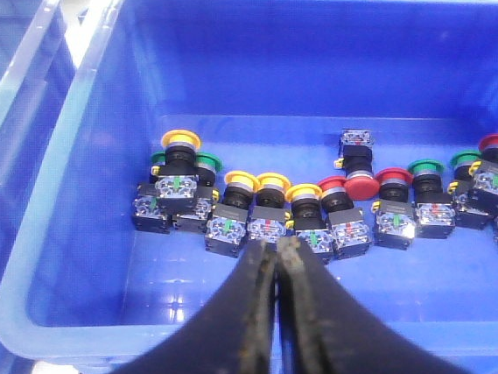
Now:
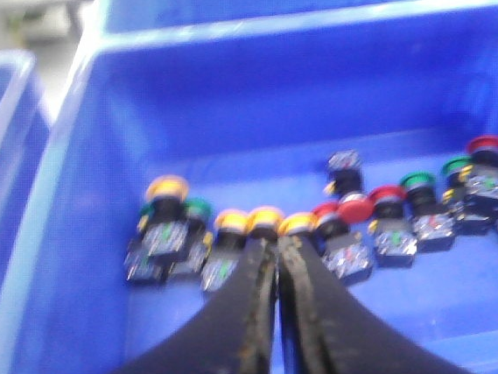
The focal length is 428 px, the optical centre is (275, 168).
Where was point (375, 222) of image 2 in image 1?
[379, 203]
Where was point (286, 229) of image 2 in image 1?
[293, 195]
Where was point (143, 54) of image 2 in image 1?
[175, 1]
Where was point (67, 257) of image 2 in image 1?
[84, 192]
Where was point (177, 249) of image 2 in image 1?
[186, 197]
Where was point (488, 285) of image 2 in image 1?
[477, 277]
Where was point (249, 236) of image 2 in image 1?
[255, 197]
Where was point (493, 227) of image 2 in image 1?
[491, 223]
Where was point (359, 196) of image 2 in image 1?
[366, 175]
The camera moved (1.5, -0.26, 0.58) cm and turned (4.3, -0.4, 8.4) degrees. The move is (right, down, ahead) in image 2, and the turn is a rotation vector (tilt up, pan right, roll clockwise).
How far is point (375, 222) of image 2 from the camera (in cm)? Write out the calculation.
Match in image 1: (379, 203)
Lens distortion: small
Corrected for the turn = (379, 203) rotated by (-4.3, 0.4, -8.4) degrees = (389, 220)
Parallax in x = 389 − 375 = 14 px
Pixels from centre = 389 − 275 = 114 px
Depth = (focal length × move right − pixels from centre × move ahead) ÷ parallax = (428 × 1.5 − 114 × 0.58) ÷ 14 = (642 − 66.12) ÷ 14 = 575.88 ÷ 14 = 41.1 cm
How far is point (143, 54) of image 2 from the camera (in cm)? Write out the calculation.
Match in image 1: (175, 1)
Lens distortion: small
Corrected for the turn = (175, 1) rotated by (-4.3, 0.4, -8.4) degrees = (160, 53)
Parallax in x = 160 − 143 = 17 px
Pixels from centre = 160 − 275 = -115 px
Depth = (focal length × move right − pixels from centre × move ahead) ÷ parallax = (428 × 1.5 − (-115) × 0.58) ÷ 17 = (642 − (-66.7)) ÷ 17 = 708.7 ÷ 17 = 41.7 cm
